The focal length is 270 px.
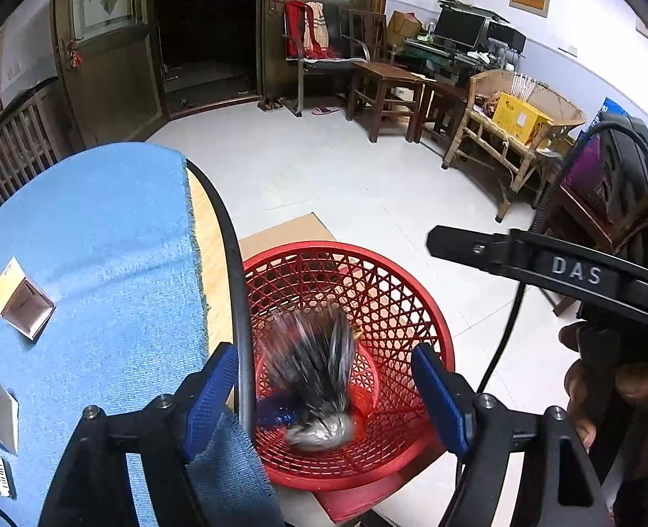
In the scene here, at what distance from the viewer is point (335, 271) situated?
31.4 centimetres

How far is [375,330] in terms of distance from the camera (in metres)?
0.33

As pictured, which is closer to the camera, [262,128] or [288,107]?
[262,128]

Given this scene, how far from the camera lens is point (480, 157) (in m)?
1.53

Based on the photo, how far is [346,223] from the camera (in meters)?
1.18

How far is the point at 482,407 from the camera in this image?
2.56 inches

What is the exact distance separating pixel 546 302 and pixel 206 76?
404.6 centimetres

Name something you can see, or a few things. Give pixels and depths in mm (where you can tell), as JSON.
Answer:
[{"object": "blurred silvery-black crumpled wrapper", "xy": [316, 378]}, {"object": "red plastic lattice basket", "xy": [416, 307], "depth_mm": 266}]

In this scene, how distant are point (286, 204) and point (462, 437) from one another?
123.2 centimetres

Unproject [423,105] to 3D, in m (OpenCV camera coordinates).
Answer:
(0.679, -1.090, 1.550)

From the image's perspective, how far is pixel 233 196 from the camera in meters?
1.25

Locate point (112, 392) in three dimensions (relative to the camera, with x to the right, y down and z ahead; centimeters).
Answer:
(-15.3, 9.1, 13.5)

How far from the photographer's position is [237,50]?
258.5cm

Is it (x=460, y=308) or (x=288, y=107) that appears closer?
(x=460, y=308)

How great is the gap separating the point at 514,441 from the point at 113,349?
0.795 ft

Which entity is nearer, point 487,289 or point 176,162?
point 176,162

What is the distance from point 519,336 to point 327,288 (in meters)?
0.95

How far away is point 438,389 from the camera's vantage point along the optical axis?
3.17 inches
